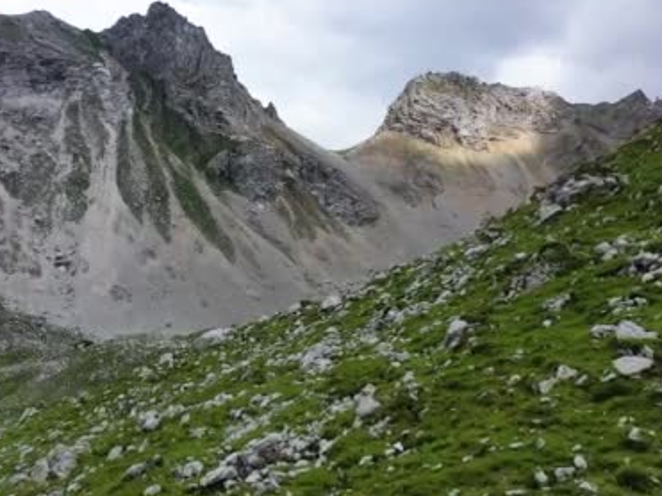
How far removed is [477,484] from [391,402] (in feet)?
18.9

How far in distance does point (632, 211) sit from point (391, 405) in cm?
1518

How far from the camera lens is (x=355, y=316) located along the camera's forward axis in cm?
3613

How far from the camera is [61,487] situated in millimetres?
24975

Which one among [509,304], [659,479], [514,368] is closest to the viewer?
[659,479]

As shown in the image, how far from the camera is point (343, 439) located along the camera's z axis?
68.2 feet

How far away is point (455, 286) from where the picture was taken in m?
33.6

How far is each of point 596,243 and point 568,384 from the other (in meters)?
11.5

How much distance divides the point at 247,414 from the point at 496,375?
27.6 feet

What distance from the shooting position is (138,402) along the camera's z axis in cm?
3558

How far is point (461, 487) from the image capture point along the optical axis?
16521mm

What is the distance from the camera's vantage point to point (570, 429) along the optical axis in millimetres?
17687

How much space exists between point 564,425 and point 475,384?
390 centimetres

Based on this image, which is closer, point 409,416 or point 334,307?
point 409,416

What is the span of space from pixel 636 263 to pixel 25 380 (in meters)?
63.8

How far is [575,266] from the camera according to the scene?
2854 cm

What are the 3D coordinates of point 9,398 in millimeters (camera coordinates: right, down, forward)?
(-27648, 13019, 71102)

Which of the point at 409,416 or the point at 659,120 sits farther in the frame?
the point at 659,120

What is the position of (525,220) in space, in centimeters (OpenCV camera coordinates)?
(874, -126, 3907)

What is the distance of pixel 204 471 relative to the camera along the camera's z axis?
21695mm

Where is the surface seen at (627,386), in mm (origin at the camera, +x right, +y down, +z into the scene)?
(6338, 2969, 18850)

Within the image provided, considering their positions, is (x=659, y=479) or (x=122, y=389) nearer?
(x=659, y=479)

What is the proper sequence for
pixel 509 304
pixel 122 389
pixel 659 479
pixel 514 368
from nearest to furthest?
pixel 659 479
pixel 514 368
pixel 509 304
pixel 122 389
